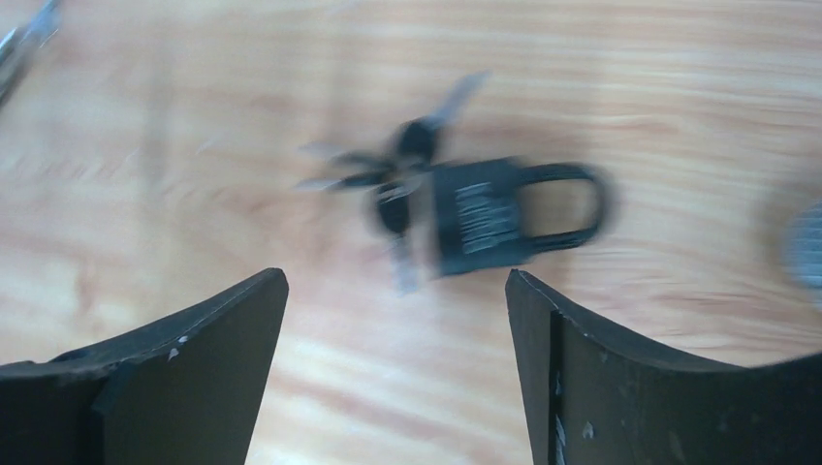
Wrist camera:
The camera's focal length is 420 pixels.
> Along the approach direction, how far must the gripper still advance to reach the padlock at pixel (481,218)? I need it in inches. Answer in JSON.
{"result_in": 1.9}
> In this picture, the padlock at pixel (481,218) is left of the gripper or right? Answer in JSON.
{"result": "right"}
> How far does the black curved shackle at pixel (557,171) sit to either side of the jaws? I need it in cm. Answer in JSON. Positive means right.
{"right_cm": 7.8}
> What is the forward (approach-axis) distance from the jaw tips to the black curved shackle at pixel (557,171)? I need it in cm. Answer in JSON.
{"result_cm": 6.8}
